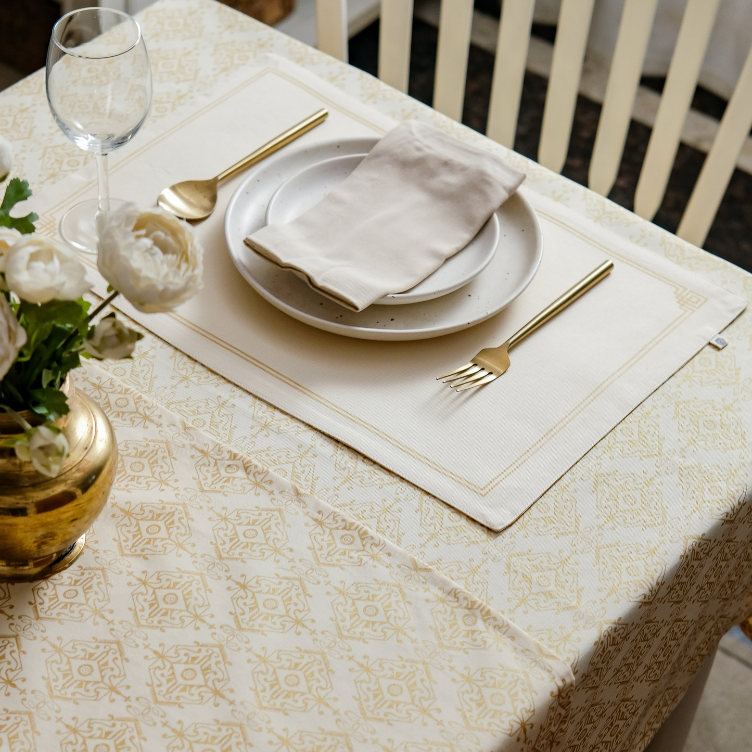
Of the wine glass and the cream placemat near x=398, y=380, the object with the longer maximum extent is the cream placemat.
In camera coordinates, the wine glass has a depth of one hundred two centimetres.
The width across the folded napkin near x=392, y=216 works out to ten centimetres.
The breadth of the wine glass is about eight centimetres.
